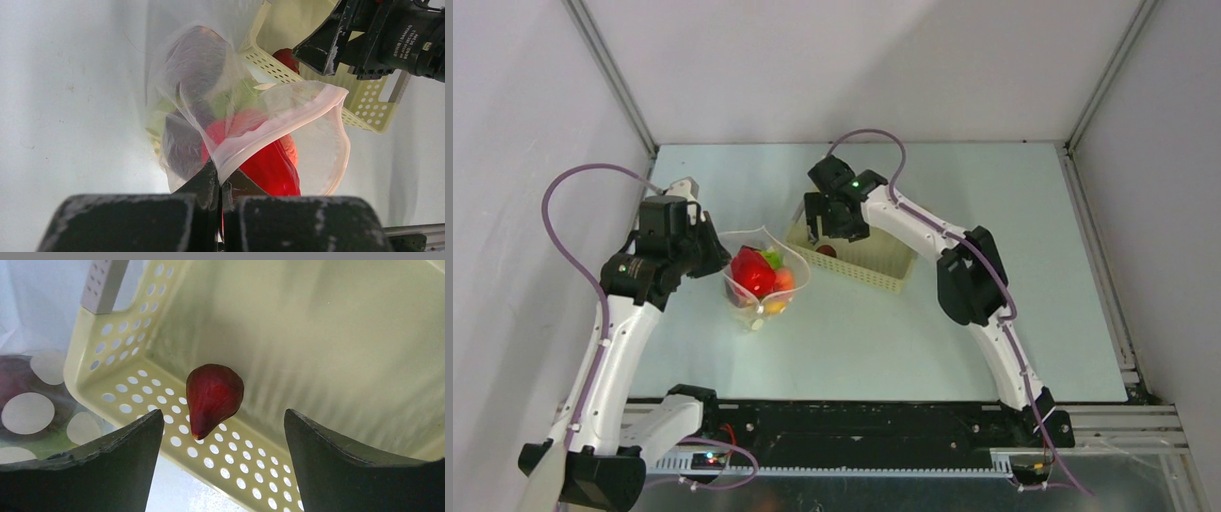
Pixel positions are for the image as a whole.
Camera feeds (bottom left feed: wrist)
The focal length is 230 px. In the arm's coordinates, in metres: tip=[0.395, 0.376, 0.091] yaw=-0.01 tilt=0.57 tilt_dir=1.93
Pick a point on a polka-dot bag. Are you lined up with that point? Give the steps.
Polka-dot bag: pixel (31, 412)
Going straight down, the gripper lands at: (232, 394)
Error right in the picture ≈ -0.134 m
Error up in the picture ≈ -0.004 m
Picture right, in the arm's axes = (cos(yaw), sin(yaw)) = (cos(-0.01), sin(-0.01)) = (1.000, -0.010)
Picture up, in the arm's axes = (-sin(yaw), cos(yaw)) = (0.010, 1.000)
Move = error right · picture right + error up · picture up = -0.134 · (1.000, -0.010) + (-0.004) · (0.010, 1.000) = (-0.134, -0.003) m
Goal = tip + move = (0.395, 0.376) + (-0.134, -0.003) = (0.261, 0.373) m
Distance to move = √((-0.134)² + (-0.003)²) = 0.134 m
Lined up (within 0.02 m)? 0.134 ≥ 0.02, so no
